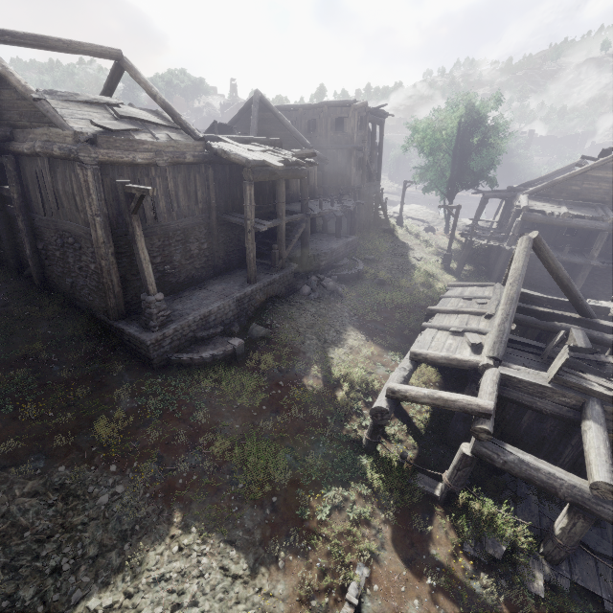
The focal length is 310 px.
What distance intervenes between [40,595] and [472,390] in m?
10.8

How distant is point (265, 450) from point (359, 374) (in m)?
4.71

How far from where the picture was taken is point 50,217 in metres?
11.3

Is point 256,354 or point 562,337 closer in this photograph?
point 562,337

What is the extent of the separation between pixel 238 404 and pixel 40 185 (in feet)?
34.6

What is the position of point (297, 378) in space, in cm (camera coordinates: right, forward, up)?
(-34, 1146, -270)

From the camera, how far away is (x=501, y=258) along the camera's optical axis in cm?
2138

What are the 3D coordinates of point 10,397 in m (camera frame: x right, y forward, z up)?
(-8.12, 8.39, -2.50)

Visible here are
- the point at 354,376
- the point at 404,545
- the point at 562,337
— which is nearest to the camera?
the point at 404,545

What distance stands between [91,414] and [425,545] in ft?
30.9

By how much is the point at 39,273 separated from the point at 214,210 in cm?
768

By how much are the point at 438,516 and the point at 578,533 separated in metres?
2.78

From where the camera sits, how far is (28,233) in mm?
12188

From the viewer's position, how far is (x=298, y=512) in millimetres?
7477

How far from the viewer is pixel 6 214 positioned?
42.5 feet

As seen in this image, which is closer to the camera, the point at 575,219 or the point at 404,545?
the point at 404,545

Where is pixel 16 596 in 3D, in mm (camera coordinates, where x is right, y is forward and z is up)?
(-5203, 5504, -5203)

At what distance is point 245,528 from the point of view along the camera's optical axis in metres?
7.07

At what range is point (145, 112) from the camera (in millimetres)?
11969

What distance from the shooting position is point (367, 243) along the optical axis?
2530cm

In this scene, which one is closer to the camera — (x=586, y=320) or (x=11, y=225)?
(x=586, y=320)

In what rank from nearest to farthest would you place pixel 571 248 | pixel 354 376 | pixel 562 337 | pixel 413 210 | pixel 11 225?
pixel 562 337, pixel 354 376, pixel 11 225, pixel 571 248, pixel 413 210

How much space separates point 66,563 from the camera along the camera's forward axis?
19.6 feet
